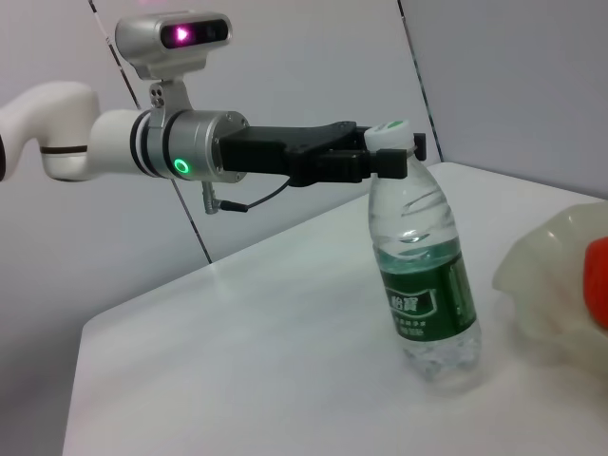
From the camera's point of view, is the spot at [114, 138] or the bottle at [422, 285] farther away? Answer in a sentence.
Answer:
Of the bottle at [422, 285] and the spot at [114, 138], the more remote from the camera is the spot at [114, 138].
distance camera the spot at [194, 185]
Roughly is fine. Answer in a sentence.
Answer:
Measured from the camera, the spot at [194, 185] is 84 centimetres away.
Looking at this photo, what's the depth of the spot at [467, 178]? Roughly is fine. Answer in a sentence.
Answer:
In this image, the depth of the spot at [467, 178] is roughly 82 centimetres.
In the actual world, the bottle at [422, 285] is how far from the spot at [422, 199]? Roughly is fine. Answer in a sentence.
Answer:
Measured in 3D, the distance from the bottle at [422, 285] to the spot at [422, 199] is 6 centimetres.
From the spot at [114, 138], how far is the spot at [194, 185]? Roughly is fine. Answer in a sentence.
Answer:
distance from the spot at [114, 138] to the spot at [194, 185] is roughly 39 centimetres
Say the depth of the spot at [264, 294]. Roughly is fine. Answer in a sentence.
Answer:
The range from the camera to the spot at [264, 294] is 70 centimetres.
